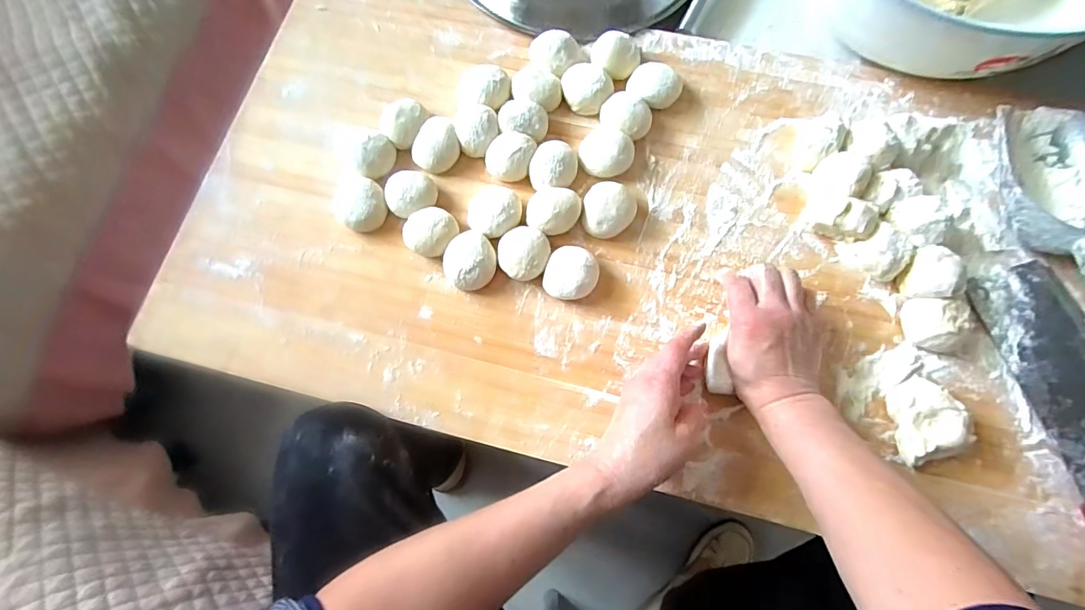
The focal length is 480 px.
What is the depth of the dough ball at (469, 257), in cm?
47.4
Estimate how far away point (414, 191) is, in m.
0.482
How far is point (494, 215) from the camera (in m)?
0.471
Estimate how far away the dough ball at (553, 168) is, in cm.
49.7
